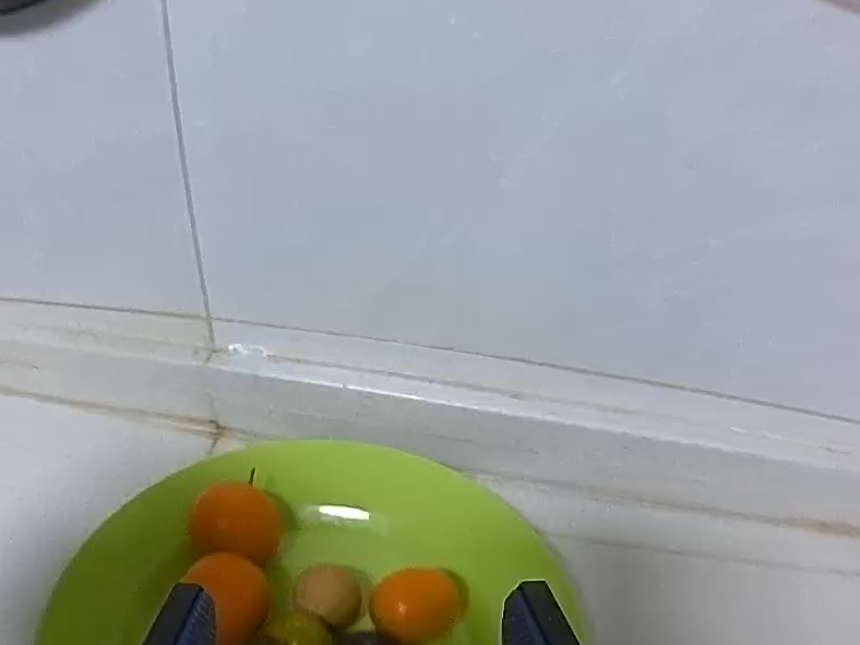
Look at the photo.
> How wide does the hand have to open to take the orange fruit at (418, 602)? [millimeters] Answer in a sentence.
The width across the orange fruit at (418, 602) works out to 34 mm.
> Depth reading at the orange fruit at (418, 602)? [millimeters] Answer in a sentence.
The camera sees the orange fruit at (418, 602) at a depth of 246 mm.
